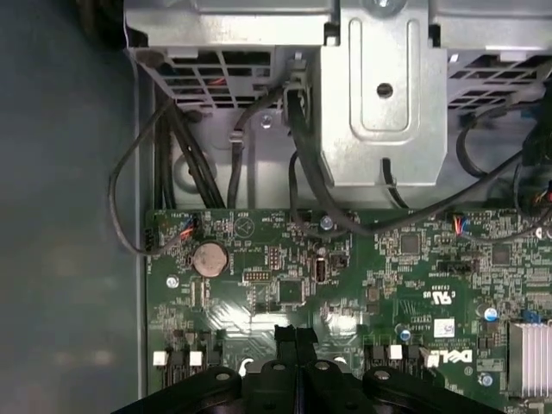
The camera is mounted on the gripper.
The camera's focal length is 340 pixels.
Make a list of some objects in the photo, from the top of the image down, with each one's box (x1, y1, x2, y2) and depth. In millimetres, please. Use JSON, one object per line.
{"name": "black cable", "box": [227, 87, 284, 209], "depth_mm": 179}
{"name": "black cable", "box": [288, 91, 522, 236], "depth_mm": 137}
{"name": "black cable", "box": [456, 101, 541, 179], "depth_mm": 201}
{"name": "black cable", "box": [168, 104, 225, 209], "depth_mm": 217}
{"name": "black cable", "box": [157, 116, 177, 210], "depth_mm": 223}
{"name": "black cable", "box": [153, 117, 164, 210], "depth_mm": 222}
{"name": "silver metal bracket", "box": [229, 130, 244, 146], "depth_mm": 221}
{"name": "black cable", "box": [382, 158, 409, 209], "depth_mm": 129}
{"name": "black cable", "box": [512, 162, 533, 219], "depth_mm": 203}
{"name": "black cable", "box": [460, 208, 552, 244], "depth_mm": 207}
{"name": "green circuit board", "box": [147, 210, 552, 413], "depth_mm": 211}
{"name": "silver heat sink", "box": [508, 323, 552, 398], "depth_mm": 206}

